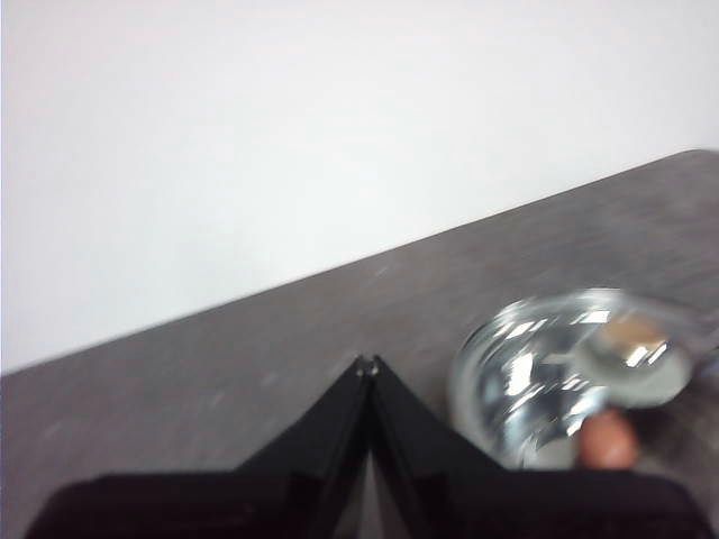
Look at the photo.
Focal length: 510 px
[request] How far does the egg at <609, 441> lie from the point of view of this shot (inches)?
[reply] 15.4 in.
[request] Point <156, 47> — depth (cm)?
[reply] 59.4 cm.
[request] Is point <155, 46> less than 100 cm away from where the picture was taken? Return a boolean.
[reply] True
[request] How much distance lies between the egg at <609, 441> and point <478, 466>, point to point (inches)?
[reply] 14.5 in.
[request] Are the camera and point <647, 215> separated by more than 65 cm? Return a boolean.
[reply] True
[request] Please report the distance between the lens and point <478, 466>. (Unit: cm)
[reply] 7.8 cm.
